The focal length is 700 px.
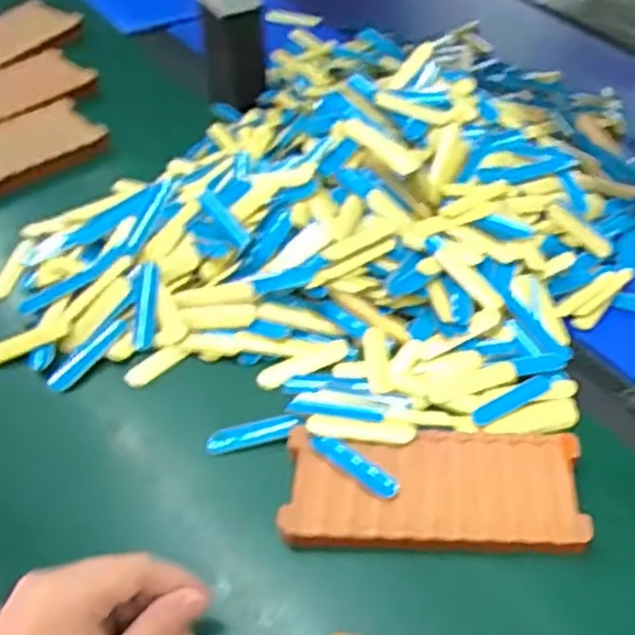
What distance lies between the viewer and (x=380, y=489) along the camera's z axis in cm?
39.6

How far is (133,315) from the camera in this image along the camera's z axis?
50.9 centimetres

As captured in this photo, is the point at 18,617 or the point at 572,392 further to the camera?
the point at 572,392

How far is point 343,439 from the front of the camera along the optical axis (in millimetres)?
423

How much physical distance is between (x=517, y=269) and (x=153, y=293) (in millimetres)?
258

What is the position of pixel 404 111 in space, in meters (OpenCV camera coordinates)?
(0.071, -0.158, 0.574)

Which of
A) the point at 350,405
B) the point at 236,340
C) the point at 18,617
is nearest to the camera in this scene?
the point at 18,617

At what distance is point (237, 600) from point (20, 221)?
382mm

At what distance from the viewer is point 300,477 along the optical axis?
1.325ft

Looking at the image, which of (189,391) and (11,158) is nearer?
(189,391)

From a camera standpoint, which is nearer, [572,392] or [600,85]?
[572,392]

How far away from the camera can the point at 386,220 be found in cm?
52.7

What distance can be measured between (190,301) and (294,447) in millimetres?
144

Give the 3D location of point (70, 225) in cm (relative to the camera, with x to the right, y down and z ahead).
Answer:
(-18.5, -6.6, 58.7)

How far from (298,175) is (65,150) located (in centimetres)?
23.2

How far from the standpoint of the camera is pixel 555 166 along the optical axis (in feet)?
1.850

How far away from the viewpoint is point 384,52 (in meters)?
0.740

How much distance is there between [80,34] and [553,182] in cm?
50.4

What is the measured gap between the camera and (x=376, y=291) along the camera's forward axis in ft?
1.591

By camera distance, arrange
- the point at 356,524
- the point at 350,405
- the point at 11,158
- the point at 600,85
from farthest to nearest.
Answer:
the point at 600,85, the point at 11,158, the point at 350,405, the point at 356,524

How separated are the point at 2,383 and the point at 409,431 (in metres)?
0.264

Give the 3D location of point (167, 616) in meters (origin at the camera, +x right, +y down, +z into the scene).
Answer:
(-0.069, 0.141, 0.326)

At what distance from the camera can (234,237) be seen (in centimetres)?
52.2
